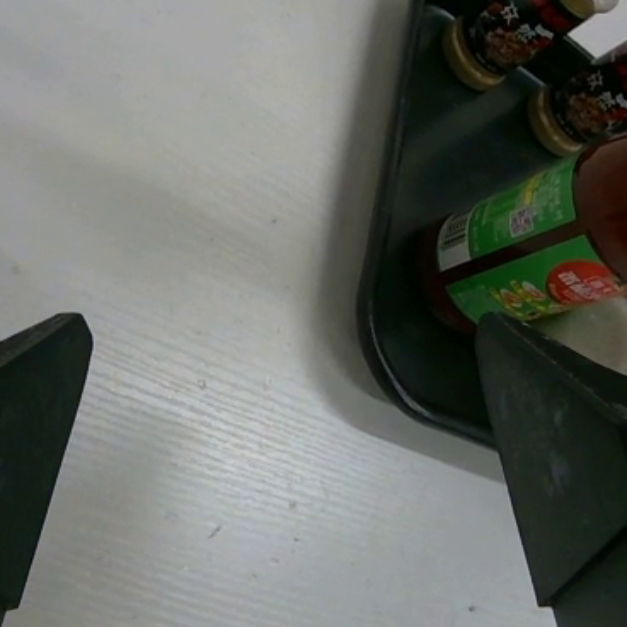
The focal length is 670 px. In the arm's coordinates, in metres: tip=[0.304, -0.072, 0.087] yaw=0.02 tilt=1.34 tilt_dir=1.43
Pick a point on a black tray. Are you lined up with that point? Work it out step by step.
Black tray: at (459, 143)
Spot straight below the gripper: (153, 387)
Gap right in the image ≈ 0.142 m
Gap up in the image ≈ 0.135 m
Image right, in the arm's axes = (cos(yaw), sin(yaw)) = (cos(0.02), sin(0.02)) = (1.000, 0.020)
Image up, in the arm's axes = (-sin(yaw), cos(yaw)) = (-0.020, 1.000)
Move = gap right * image right + gap up * image up = 0.142 * (1.000, 0.020) + 0.135 * (-0.020, 1.000) = (0.139, 0.138) m
Target = tip + move = (0.304, -0.072) + (0.139, 0.138) = (0.443, 0.066) m
Distance to move = sqrt(0.139^2 + 0.138^2) = 0.196 m
Lined up (within 0.02 m)? 0.196 >= 0.02, so no
